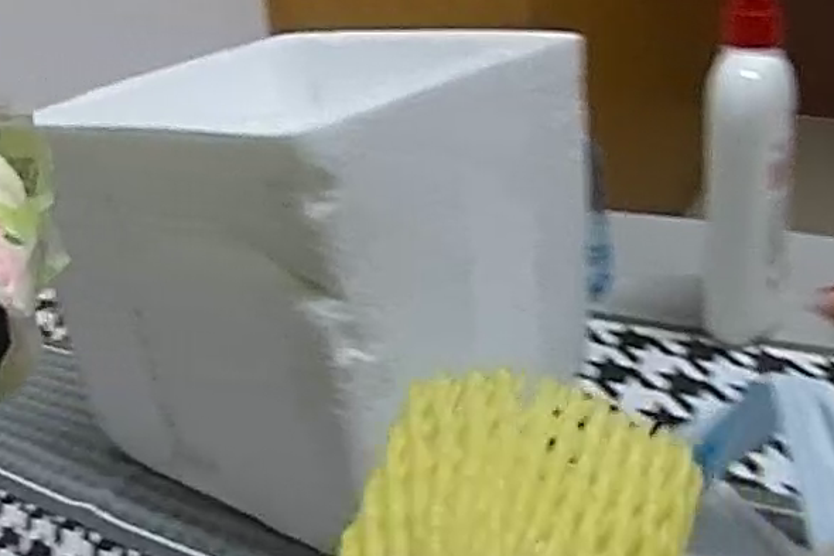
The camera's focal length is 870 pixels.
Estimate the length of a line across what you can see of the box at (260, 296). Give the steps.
Physical span ~ 23.3 cm
Edges: (62, 311), (591, 272)
Span in pixels = sqrt((591 - 62)**2 + (311 - 272)**2) = 530 px
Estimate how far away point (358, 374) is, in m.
0.268
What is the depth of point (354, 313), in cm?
26.1
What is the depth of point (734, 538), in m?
0.298
